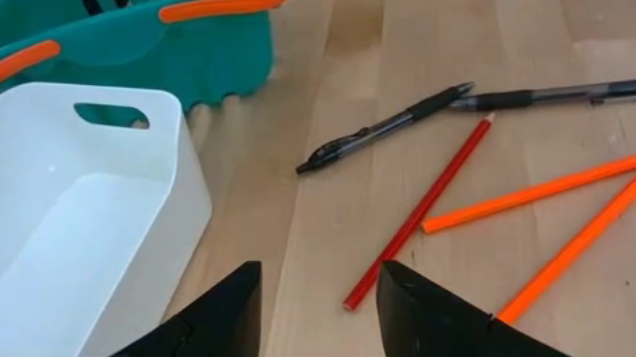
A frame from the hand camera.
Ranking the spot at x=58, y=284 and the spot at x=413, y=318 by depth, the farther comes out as the spot at x=58, y=284.
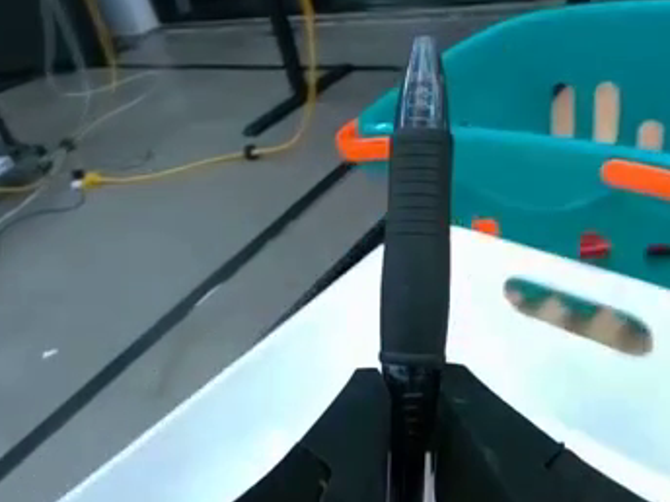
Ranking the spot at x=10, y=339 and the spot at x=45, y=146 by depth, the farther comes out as the spot at x=45, y=146.
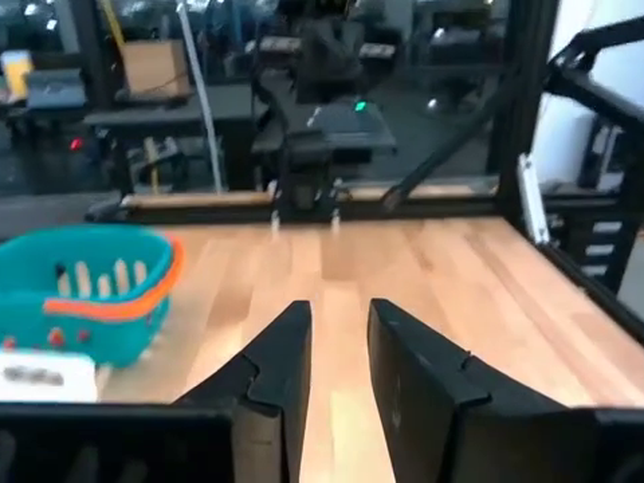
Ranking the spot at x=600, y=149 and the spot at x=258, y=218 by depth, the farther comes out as the spot at x=600, y=149.
